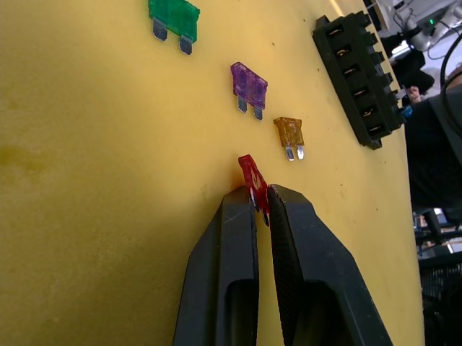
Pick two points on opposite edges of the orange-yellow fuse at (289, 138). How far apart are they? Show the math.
Real size ≈ 2.0 cm
Endpoints: (287, 117), (291, 160)
Size in pixels = √((291 − 287)² + (160 − 117)²) = 43 px
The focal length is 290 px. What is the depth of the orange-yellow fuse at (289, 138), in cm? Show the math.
Distance from the camera = focal length × real size ÷ size in pixels = 290 × 2.0 ÷ 43 = 13.5 cm
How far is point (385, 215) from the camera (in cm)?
21.4
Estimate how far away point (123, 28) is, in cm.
8.3
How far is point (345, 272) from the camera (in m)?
0.061
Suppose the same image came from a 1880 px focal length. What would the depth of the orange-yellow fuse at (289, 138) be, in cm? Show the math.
Distance from the camera = focal length × real size ÷ size in pixels = 1880 × 2.0 ÷ 43 = 87.4 cm
